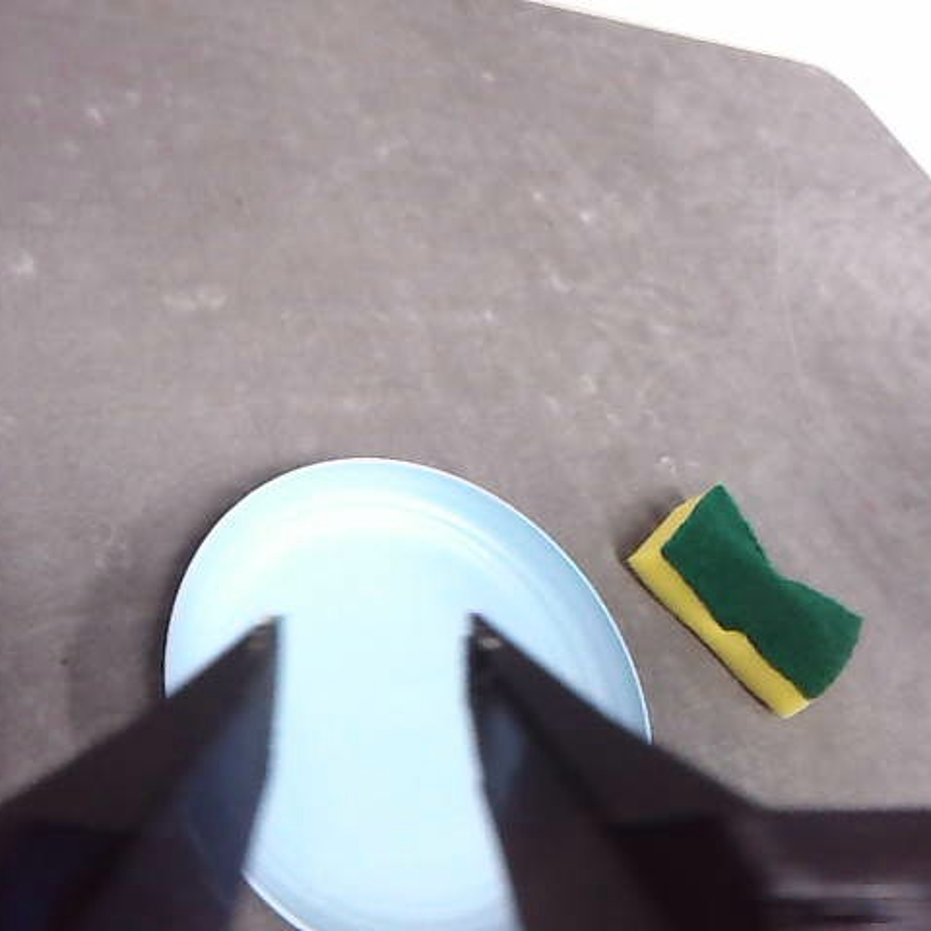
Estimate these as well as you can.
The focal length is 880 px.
Quick one: lateral offset from the jaws to the sponge at (782, 639)? Say it as you would aloud.
right: twenty centimetres
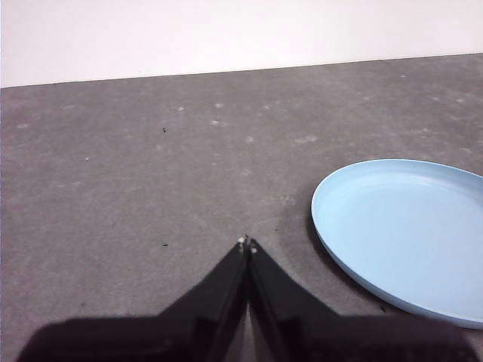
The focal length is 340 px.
Quick one: lateral offset from the jaws to the plate at (398, 222)? Say it as you would aloud.
right: fourteen centimetres
